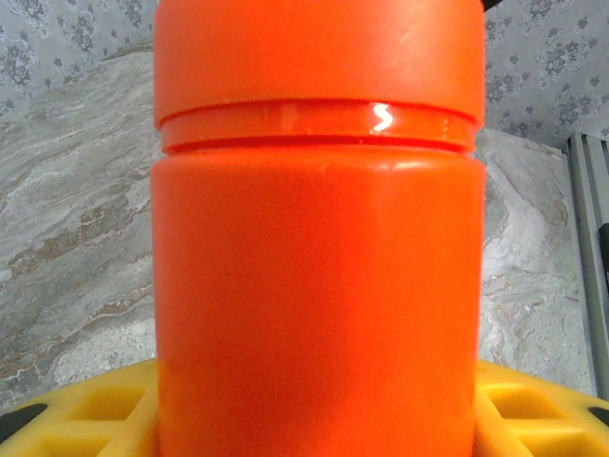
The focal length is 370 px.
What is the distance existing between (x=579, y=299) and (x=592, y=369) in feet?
0.24

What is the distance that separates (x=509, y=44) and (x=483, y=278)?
37.9 cm

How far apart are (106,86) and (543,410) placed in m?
0.62

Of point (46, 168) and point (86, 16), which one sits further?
point (86, 16)

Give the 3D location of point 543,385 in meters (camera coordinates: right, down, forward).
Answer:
(0.043, 0.029, 0.068)

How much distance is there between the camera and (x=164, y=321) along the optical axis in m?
0.06

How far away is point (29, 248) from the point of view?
0.35 metres

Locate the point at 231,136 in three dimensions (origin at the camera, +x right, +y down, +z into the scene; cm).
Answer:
(-1.0, -1.2, 4.9)

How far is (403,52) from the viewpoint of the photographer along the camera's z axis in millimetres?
47

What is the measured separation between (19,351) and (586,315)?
509 mm

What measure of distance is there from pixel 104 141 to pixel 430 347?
500 millimetres

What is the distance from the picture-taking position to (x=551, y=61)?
21.27 inches

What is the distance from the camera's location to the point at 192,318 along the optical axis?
0.05 m

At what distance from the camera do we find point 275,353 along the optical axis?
0.05m

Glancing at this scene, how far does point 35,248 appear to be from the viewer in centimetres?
34.7

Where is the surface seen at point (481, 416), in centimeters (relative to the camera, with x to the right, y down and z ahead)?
(2.8, 3.1, 6.1)

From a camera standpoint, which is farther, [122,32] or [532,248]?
[122,32]

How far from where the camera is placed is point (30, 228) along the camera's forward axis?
36.0 cm

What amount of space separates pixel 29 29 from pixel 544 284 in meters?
0.69

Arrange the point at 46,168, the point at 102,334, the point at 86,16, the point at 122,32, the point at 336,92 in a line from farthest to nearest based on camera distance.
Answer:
1. the point at 122,32
2. the point at 86,16
3. the point at 46,168
4. the point at 102,334
5. the point at 336,92

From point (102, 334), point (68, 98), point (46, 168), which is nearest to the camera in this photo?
point (102, 334)

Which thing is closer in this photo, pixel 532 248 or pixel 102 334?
pixel 102 334

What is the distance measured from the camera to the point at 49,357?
0.937ft
